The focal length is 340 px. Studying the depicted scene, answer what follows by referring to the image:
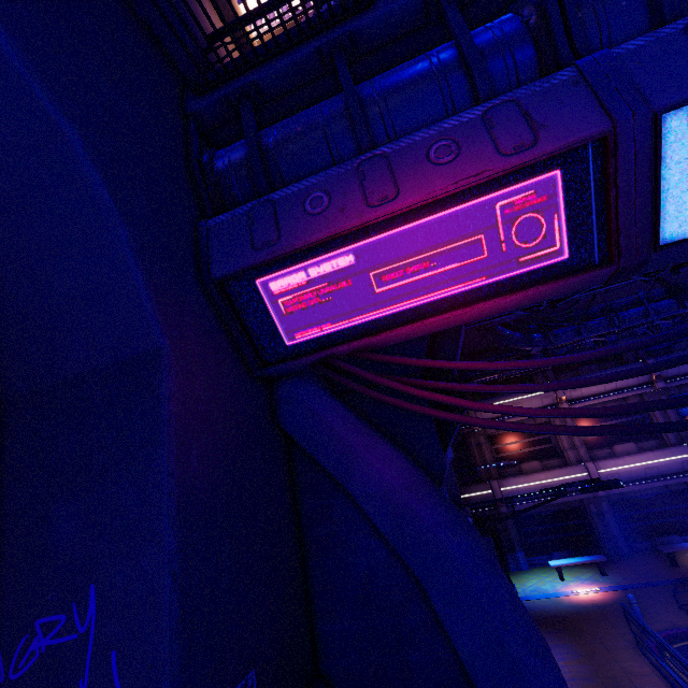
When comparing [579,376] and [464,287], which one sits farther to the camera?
[579,376]

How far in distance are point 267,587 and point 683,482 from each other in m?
23.9

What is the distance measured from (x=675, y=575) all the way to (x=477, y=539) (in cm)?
1784

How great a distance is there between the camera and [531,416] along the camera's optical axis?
155 inches

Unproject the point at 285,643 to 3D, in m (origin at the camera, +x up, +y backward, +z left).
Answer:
(-3.45, -3.96, 0.67)

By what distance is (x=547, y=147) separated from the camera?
11.6ft

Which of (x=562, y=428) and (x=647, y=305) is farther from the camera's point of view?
(x=647, y=305)

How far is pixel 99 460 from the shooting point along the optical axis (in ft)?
11.1

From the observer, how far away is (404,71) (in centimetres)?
460

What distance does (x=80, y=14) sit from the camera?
3701 millimetres

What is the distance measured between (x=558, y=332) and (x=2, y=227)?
17.0 metres

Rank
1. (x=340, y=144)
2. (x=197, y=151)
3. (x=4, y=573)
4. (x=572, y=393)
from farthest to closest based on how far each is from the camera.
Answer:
(x=572, y=393), (x=197, y=151), (x=340, y=144), (x=4, y=573)

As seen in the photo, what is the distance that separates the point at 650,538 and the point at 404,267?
2353 centimetres

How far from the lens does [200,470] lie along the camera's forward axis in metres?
3.47

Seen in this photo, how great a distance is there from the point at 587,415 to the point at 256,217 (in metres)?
4.56

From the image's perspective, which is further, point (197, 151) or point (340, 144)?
point (197, 151)

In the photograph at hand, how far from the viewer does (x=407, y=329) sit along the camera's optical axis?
455 centimetres

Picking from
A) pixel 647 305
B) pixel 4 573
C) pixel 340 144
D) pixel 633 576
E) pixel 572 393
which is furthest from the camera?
pixel 572 393

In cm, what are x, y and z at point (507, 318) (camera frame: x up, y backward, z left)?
(108, -1467, -699)

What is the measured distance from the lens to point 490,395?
22203mm

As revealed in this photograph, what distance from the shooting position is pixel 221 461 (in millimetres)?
3816

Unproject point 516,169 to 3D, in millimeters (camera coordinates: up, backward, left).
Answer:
(1823, -3590, -1801)

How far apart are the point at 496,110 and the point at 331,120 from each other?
2129 millimetres
